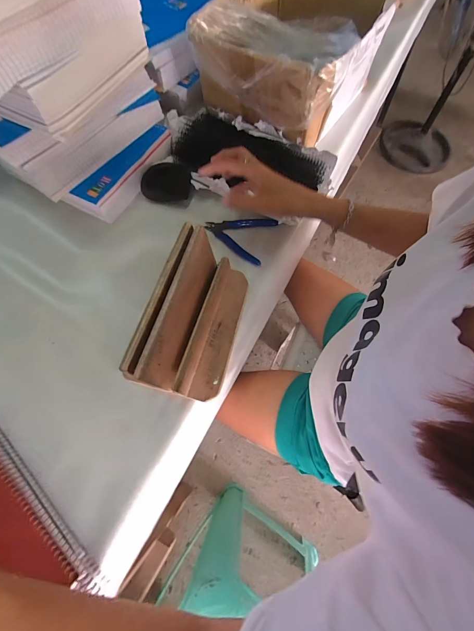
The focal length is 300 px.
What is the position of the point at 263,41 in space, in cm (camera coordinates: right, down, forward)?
(5.1, -51.5, 52.5)

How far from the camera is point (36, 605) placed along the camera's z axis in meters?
0.247

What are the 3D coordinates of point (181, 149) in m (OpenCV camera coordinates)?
(-0.104, -0.322, 0.570)

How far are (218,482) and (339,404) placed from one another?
3.065 feet

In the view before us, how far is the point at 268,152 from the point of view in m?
0.537

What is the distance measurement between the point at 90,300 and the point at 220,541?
62.6cm

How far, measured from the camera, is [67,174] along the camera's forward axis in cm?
48.1

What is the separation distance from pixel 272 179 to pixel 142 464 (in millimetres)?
400

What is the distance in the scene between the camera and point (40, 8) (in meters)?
0.312

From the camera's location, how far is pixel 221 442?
1158 millimetres

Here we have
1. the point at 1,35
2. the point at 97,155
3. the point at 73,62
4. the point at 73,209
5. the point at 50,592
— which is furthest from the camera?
the point at 73,209

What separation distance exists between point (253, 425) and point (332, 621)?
16.36 inches

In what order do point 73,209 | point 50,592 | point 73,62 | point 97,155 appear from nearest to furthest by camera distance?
point 50,592
point 73,62
point 97,155
point 73,209

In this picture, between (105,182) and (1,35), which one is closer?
(1,35)

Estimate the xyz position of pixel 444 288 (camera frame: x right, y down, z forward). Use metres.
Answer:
(0.168, -0.023, 0.231)

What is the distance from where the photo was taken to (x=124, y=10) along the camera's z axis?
0.371 meters

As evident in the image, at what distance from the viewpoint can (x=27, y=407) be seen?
452mm

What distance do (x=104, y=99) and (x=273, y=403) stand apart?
58.6 cm

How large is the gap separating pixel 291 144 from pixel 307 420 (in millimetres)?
500

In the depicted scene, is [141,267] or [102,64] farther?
[141,267]

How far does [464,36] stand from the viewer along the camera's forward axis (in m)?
0.921

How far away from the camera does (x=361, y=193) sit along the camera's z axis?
1.370 meters
